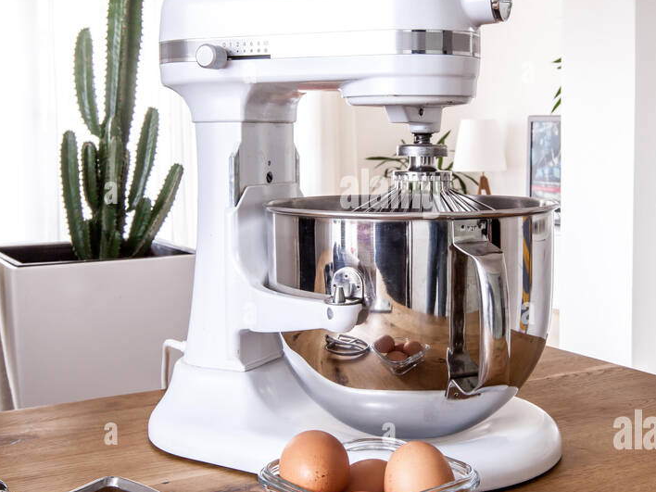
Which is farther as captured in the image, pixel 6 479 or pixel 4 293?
pixel 4 293

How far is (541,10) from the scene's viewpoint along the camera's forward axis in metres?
4.64

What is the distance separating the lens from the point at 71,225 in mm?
2388

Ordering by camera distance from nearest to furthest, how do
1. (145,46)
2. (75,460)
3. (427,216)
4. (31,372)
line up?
1. (427,216)
2. (75,460)
3. (31,372)
4. (145,46)

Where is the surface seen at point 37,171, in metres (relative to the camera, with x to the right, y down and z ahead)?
(-1.47, -0.38, 4.82)

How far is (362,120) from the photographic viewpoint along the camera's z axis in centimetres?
563

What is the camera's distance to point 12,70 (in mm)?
4753

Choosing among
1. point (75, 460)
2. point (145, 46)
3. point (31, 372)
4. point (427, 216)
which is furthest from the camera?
point (145, 46)

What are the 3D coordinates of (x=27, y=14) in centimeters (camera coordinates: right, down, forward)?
(-149, -115, 473)

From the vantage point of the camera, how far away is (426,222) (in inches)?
27.6

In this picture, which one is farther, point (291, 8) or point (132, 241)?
point (132, 241)

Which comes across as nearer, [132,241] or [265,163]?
[265,163]

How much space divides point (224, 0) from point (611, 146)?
74.7 inches

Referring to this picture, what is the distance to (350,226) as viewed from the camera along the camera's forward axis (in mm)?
722

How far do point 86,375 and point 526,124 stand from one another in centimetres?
314

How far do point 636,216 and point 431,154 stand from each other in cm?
186

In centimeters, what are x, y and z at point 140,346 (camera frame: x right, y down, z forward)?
(-45, 24, 227)

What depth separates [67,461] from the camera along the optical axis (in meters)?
0.83

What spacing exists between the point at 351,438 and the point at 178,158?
4.41 meters

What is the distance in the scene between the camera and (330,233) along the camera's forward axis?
2.42ft

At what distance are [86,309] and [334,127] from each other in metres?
3.40

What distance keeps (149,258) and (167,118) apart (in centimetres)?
290

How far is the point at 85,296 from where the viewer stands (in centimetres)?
221
